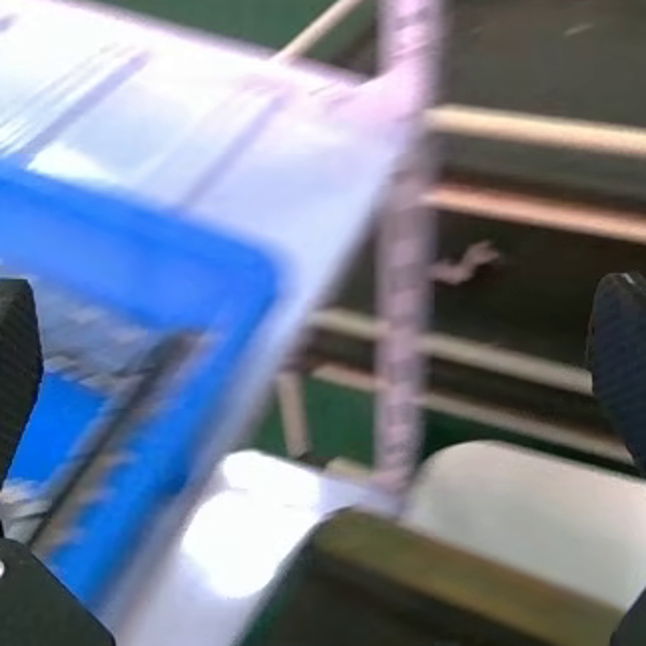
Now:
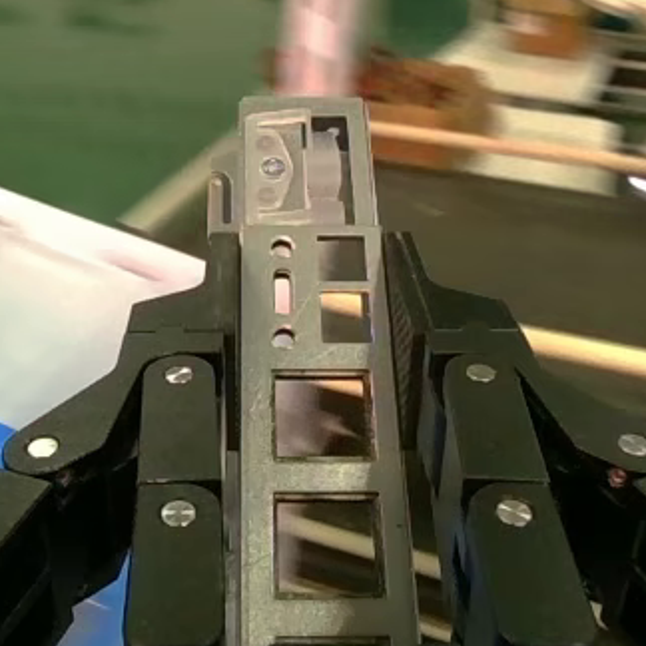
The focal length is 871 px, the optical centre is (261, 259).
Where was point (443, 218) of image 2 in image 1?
[584, 35]
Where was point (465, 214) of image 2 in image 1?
[618, 30]
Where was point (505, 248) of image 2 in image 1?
out of view
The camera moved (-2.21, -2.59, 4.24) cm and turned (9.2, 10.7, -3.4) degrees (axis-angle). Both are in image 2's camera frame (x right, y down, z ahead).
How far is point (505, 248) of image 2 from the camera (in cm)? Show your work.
Same point in image 1: out of view, so can't triangulate
Depth by eye ≈ 115.7 cm
